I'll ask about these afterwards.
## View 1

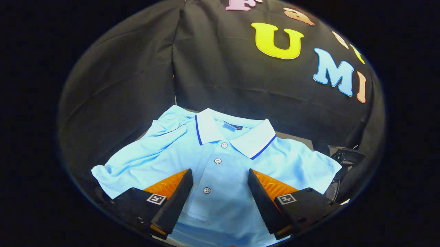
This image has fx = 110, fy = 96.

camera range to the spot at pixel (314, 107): 55.0 cm
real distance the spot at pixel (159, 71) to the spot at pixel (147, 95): 17.0 cm
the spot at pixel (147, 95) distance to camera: 51.4 cm
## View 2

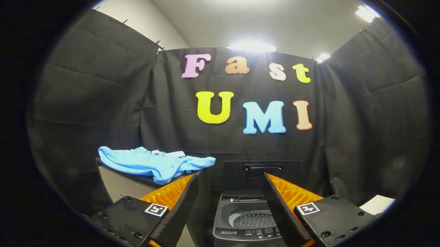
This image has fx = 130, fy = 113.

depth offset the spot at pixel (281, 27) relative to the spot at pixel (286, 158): 64.7 cm
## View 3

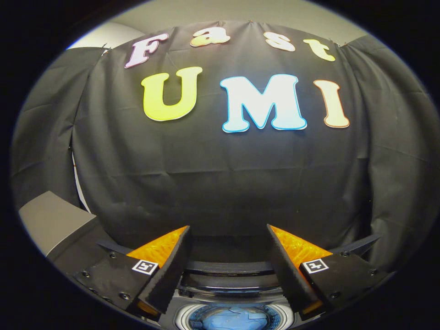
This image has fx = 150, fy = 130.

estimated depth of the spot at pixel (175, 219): 70.7 cm
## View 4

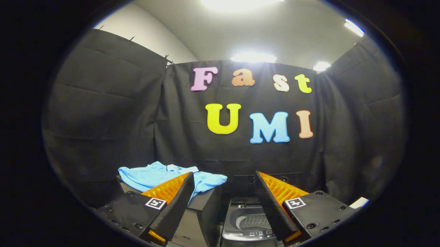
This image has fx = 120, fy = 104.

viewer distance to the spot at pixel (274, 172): 91.0 cm
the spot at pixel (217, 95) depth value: 114.1 cm
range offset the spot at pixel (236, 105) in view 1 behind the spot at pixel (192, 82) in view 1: 12.6 cm
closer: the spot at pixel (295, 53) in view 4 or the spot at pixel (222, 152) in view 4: the spot at pixel (222, 152) in view 4
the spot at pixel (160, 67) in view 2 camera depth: 110.5 cm
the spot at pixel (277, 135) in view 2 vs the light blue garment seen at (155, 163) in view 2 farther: the spot at pixel (277, 135) in view 2
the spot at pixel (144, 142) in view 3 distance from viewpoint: 65.0 cm
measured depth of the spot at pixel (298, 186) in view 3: 60.3 cm
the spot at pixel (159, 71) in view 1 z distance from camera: 48.3 cm
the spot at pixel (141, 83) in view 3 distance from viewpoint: 59.4 cm
